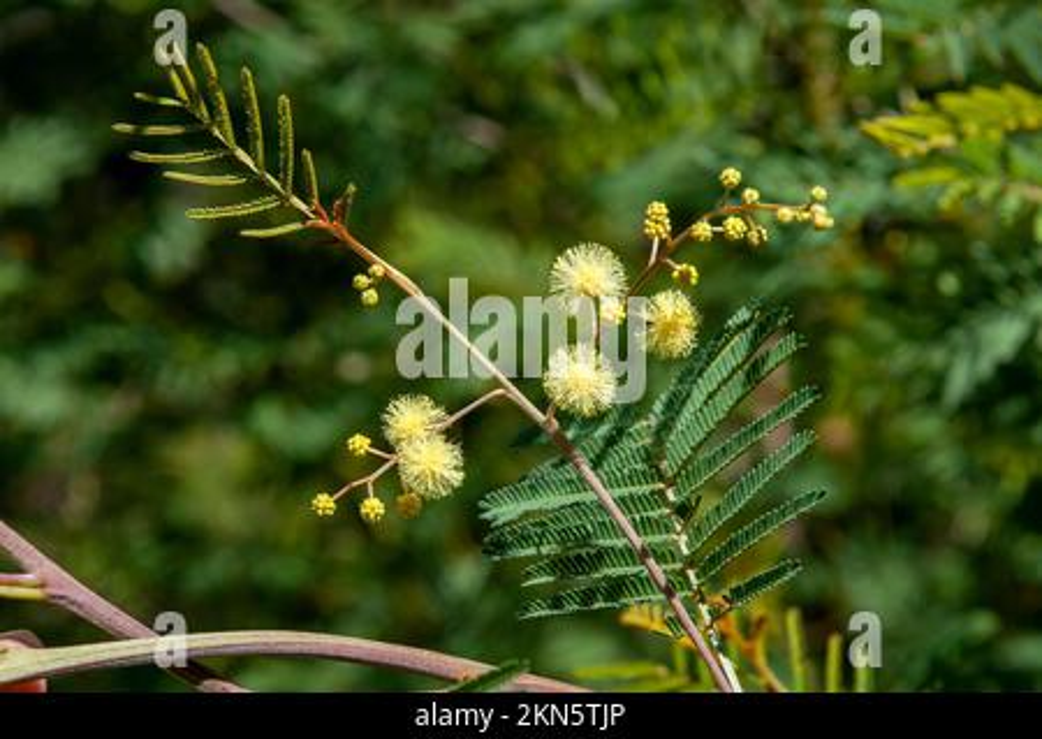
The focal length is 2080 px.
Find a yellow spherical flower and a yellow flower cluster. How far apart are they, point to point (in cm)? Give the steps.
Yellow spherical flower: at (586, 274), depth: about 27.8 cm
Yellow flower cluster: at (422, 445), depth: about 27.8 cm
Offset in the image plane: about 3.2 cm
Depth offset = 27.8 - 27.8 = 0.0 cm
Straight-line distance = sqrt(offset in the image plane^2 + depth offset^2) = sqrt(3.2^2 + 0.0^2) = 3.2 cm
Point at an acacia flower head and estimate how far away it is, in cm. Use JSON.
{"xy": [580, 381], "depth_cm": 27.5}
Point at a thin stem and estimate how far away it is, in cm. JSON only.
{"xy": [505, 385], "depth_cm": 27.1}
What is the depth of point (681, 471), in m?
0.290
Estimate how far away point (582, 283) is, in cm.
27.8
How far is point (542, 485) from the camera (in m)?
0.287
